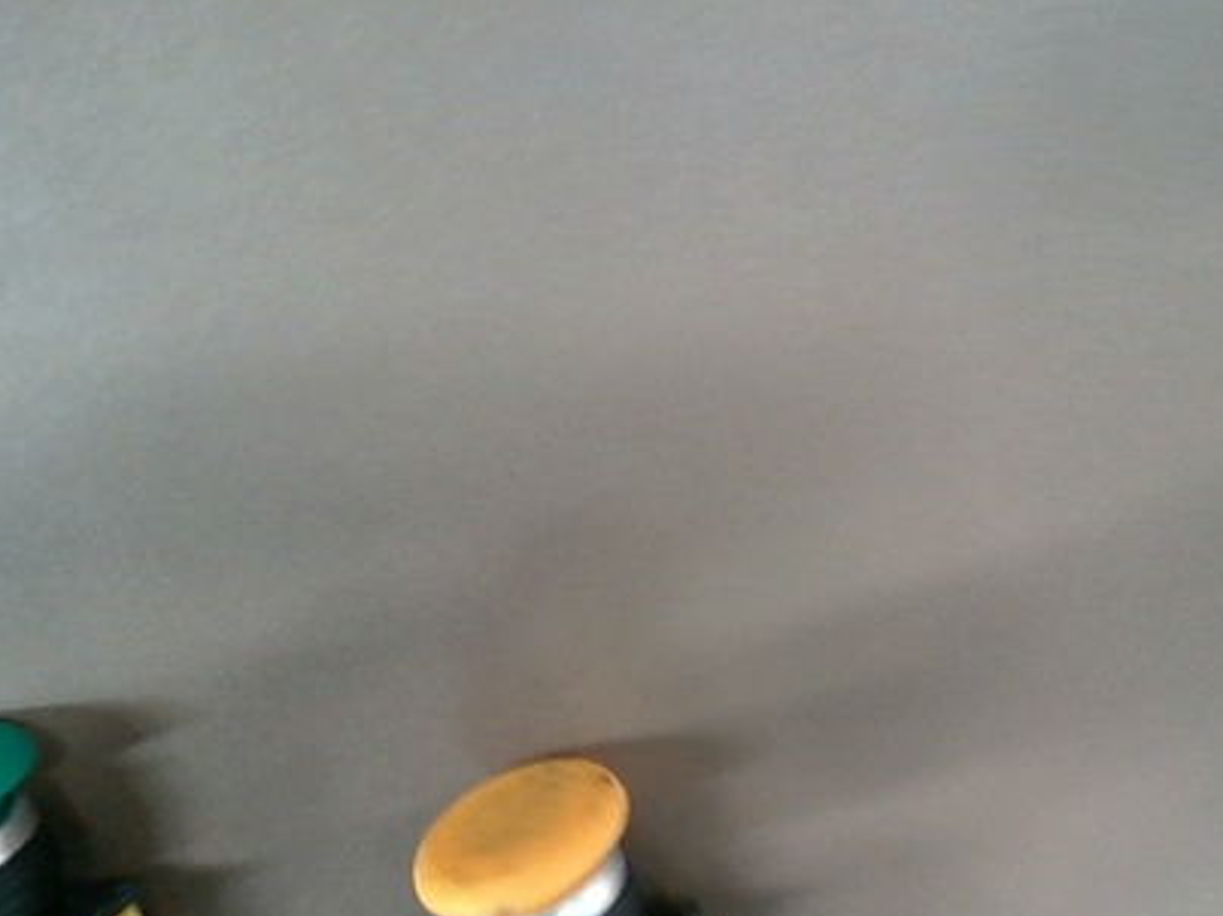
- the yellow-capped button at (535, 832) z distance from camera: 19.8 centimetres
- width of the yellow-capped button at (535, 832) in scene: 3.9 centimetres
